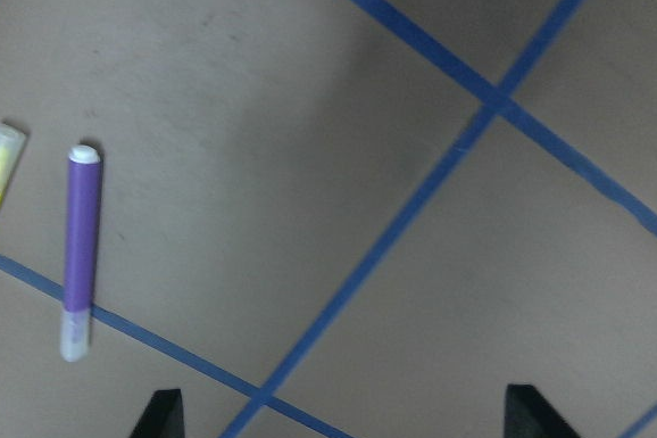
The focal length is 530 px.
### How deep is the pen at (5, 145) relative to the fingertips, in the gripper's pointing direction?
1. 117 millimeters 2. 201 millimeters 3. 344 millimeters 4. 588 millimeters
1.

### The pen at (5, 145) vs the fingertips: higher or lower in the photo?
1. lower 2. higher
2.

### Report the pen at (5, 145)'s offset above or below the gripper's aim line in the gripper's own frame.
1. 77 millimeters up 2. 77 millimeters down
1.

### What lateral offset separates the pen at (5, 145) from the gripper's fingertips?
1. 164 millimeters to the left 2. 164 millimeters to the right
1.

